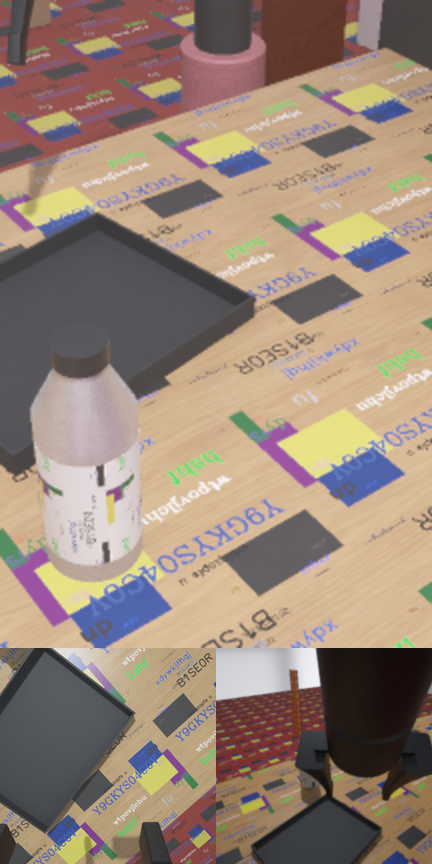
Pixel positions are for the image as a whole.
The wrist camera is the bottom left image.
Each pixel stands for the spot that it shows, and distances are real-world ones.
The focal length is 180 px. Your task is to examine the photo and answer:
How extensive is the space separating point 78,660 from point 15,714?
126mm

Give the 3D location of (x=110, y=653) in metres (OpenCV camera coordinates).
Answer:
(0.003, -0.156, 0.270)

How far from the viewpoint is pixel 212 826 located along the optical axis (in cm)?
104.2

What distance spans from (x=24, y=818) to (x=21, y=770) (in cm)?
7.3

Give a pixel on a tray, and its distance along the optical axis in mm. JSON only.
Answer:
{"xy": [41, 737], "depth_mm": 270}

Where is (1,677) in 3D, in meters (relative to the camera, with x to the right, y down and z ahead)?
(-0.162, -0.119, 0.262)

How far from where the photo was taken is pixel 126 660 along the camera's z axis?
0.893 feet

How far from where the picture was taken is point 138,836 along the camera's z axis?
0.973ft

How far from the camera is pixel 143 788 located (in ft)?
0.953

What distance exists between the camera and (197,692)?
28.3cm

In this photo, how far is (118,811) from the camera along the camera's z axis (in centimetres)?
29.1

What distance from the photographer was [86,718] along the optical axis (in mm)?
272

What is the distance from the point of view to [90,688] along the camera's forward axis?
0.269m
